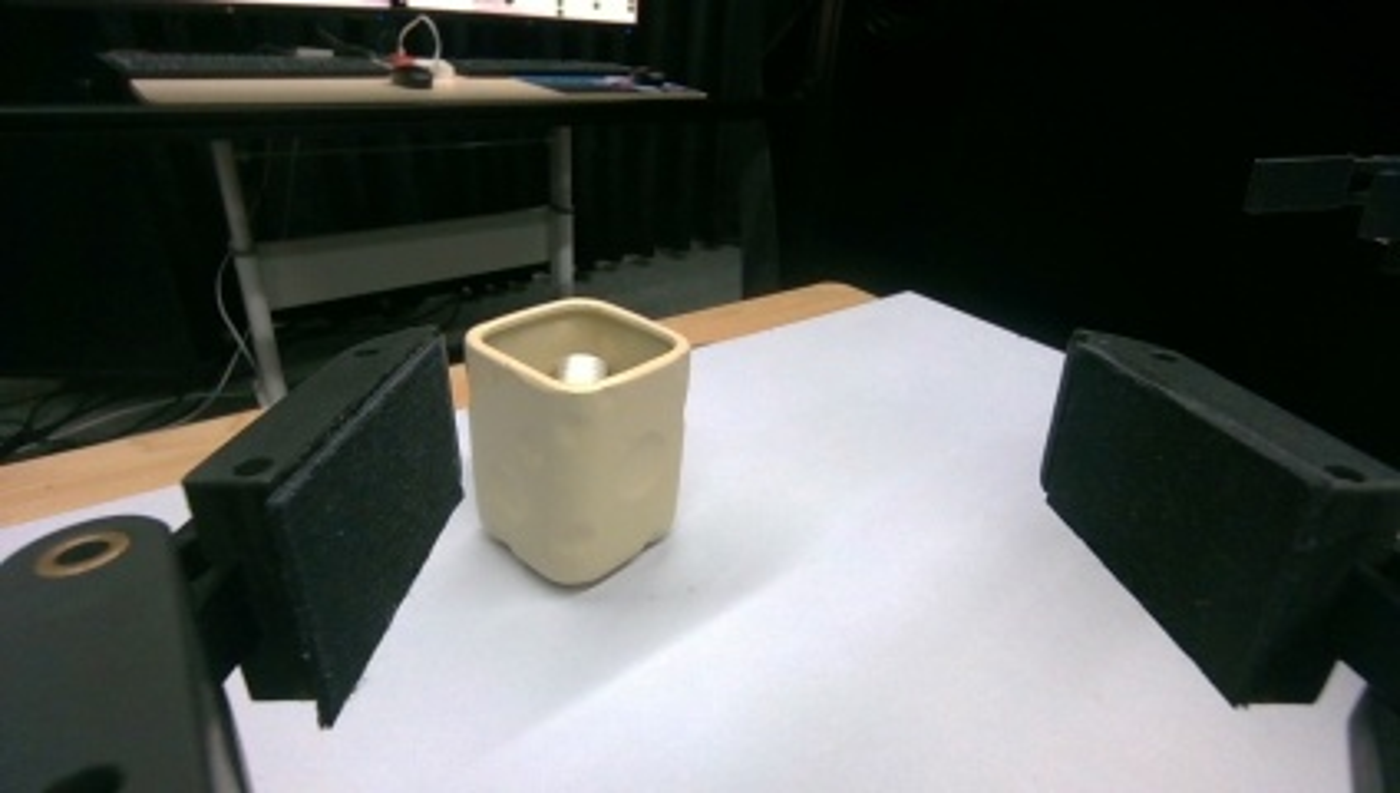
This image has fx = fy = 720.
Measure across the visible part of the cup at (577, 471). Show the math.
Actual size ≈ 13.7 cm
Edge pixels: (577, 299), (577, 583)
Size in the image = 583 − 299 = 284 px
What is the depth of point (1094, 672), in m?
0.31
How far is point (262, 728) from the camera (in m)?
0.26
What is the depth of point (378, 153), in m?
1.93
